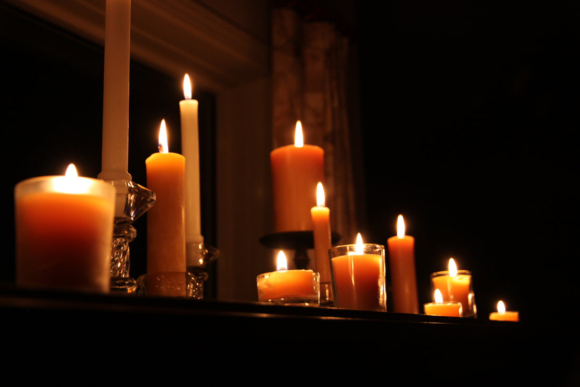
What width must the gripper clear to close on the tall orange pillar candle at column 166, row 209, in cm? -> 3.8
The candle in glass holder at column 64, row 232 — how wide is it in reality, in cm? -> 7.4
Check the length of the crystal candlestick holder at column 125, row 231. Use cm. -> 10.6
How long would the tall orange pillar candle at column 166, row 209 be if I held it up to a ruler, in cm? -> 15.4
